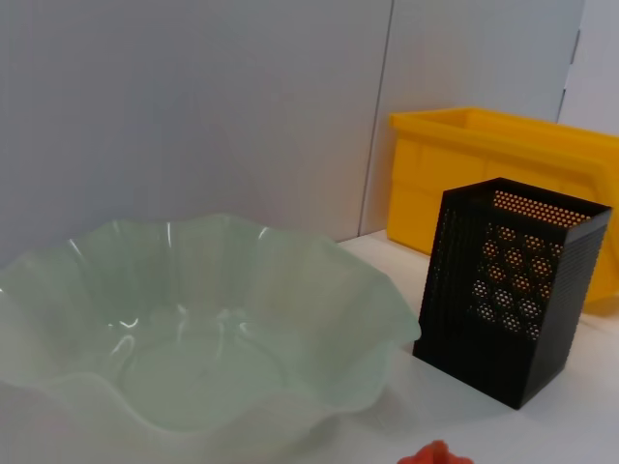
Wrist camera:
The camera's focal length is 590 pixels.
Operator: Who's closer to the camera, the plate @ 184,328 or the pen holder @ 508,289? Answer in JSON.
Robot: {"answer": "pen holder"}
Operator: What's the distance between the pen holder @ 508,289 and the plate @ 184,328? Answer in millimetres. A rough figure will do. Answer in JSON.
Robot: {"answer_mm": 196}
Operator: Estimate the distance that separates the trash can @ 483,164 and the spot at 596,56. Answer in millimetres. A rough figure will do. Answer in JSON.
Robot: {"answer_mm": 411}
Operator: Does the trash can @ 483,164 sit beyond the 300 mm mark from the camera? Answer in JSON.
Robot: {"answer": true}
